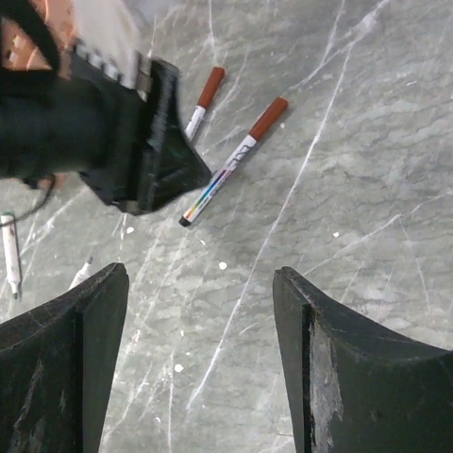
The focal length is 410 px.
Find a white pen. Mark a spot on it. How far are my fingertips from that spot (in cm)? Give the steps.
Where the fingertips would meet: pixel (200, 276), depth ~ 14.9 cm
White pen: pixel (7, 219), depth ~ 49.6 cm
Forward = object depth - fingertip depth = 49.6 - 14.9 = 34.7 cm
Right of the fingertips ~ -24.8 cm
Down from the fingertips ~ -2.5 cm
Distance = sqrt(forward**2 + right**2 + down**2) = sqrt(34.7**2 + (-24.8)**2 + (-2.5)**2) = 42.7 cm
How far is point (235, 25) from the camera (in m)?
0.407
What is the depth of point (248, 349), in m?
0.323
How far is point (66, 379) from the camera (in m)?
0.091
